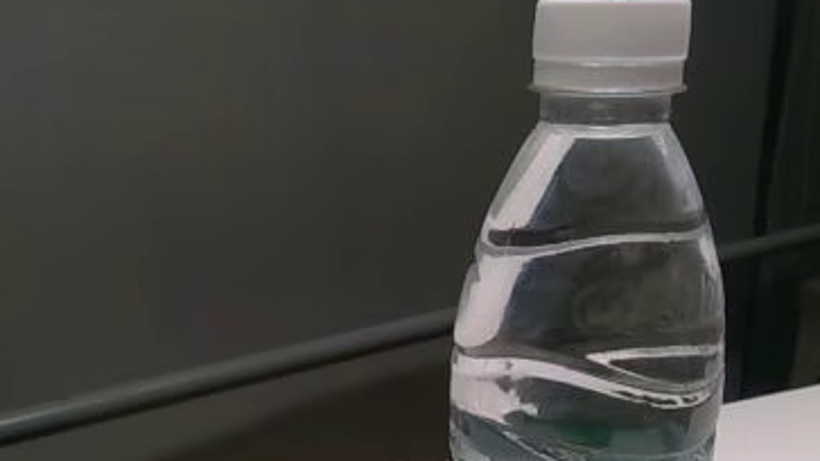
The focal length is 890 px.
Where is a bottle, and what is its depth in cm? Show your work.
Pixel: (588, 328)
Endpoints: (453, 386), (720, 396)
Size in the image = √((720 − 453)² + (396 − 386)²) = 267 px
True size ≈ 6.2 cm
Depth = focal length × true size / size in the image = 890 × 6.2 / 267 = 20.7 cm
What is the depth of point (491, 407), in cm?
21.1
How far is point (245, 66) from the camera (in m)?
0.83
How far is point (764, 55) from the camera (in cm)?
112.3
